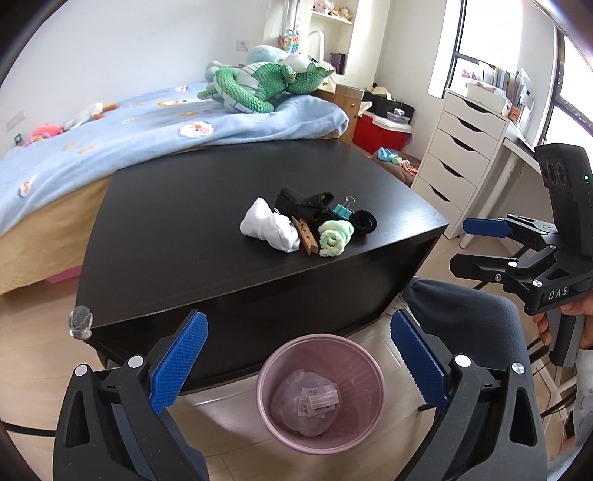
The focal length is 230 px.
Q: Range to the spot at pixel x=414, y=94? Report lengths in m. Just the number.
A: 1.317
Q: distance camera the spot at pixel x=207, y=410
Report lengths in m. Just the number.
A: 0.408
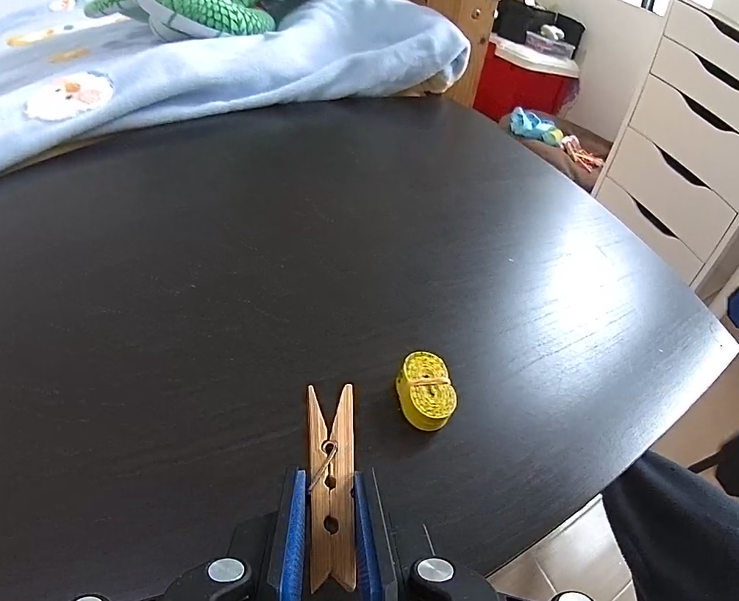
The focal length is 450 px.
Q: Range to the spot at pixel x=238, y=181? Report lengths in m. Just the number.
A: 0.284
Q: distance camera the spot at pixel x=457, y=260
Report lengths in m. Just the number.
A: 0.253
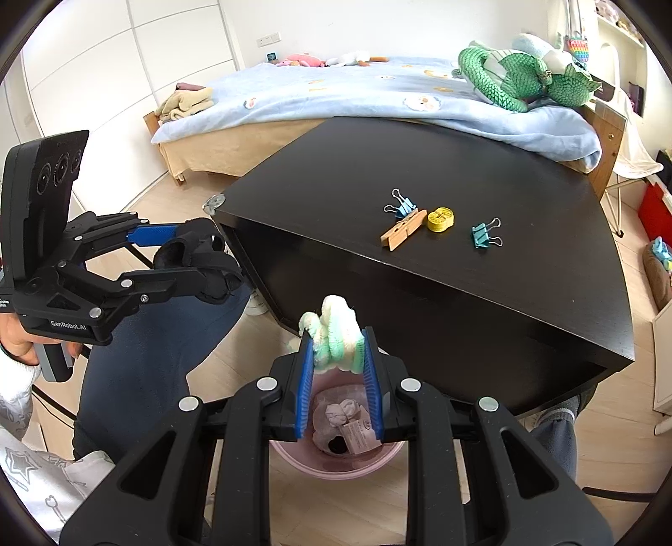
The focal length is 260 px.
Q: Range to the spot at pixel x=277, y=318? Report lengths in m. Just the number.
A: 0.607
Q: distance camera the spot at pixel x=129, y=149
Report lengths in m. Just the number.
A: 1.258
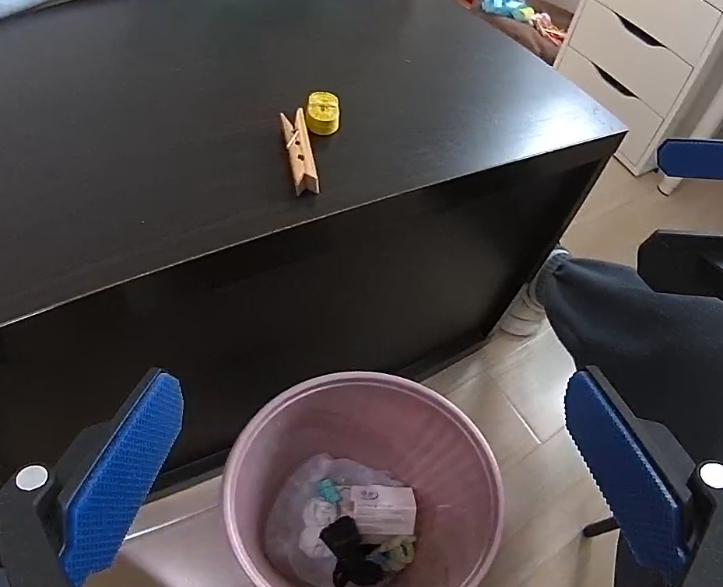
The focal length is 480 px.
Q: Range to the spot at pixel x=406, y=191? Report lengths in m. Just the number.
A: 0.258
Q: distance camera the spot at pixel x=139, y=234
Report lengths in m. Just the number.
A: 0.212
